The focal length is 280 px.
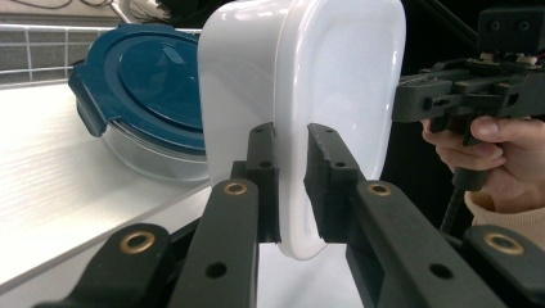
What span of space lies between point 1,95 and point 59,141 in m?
0.059

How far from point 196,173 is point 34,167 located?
112 mm

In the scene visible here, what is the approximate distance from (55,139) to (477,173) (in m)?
0.343

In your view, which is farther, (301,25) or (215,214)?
(301,25)

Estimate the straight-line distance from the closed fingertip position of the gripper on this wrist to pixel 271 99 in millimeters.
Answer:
19

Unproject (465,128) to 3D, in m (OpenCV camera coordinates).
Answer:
(0.141, -0.019, 0.202)

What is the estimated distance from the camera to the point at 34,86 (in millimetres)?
236

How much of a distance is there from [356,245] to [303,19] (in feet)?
0.263

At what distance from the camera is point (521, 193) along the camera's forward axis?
248 mm

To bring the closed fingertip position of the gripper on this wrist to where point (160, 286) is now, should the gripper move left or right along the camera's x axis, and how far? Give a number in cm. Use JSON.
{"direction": "left", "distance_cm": 2.6}

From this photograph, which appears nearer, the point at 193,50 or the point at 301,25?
the point at 301,25

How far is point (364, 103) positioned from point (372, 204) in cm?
12.3

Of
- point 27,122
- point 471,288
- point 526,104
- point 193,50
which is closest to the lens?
point 471,288

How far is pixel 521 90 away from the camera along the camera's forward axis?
0.590 ft

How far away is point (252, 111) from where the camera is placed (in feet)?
0.404

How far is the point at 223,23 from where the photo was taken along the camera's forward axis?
12.7 centimetres

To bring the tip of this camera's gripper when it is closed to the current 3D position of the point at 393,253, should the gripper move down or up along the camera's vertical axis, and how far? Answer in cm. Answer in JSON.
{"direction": "down", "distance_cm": 2.4}

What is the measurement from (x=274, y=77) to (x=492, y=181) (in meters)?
0.242

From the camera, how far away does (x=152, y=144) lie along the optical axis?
18.8 centimetres

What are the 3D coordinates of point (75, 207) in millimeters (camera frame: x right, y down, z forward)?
(-137, 37, 192)

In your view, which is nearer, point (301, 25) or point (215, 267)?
point (215, 267)

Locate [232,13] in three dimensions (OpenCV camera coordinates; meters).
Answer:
(-0.019, -0.065, 0.128)

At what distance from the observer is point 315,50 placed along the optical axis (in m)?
0.113

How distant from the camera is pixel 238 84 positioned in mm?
124

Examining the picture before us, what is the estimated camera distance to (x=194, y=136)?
7.94 inches

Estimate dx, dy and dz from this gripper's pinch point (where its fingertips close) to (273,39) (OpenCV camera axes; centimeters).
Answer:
(-0.5, -4.0, 0.1)

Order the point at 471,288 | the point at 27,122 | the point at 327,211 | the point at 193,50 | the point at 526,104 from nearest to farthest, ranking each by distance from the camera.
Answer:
the point at 471,288 → the point at 327,211 → the point at 526,104 → the point at 27,122 → the point at 193,50
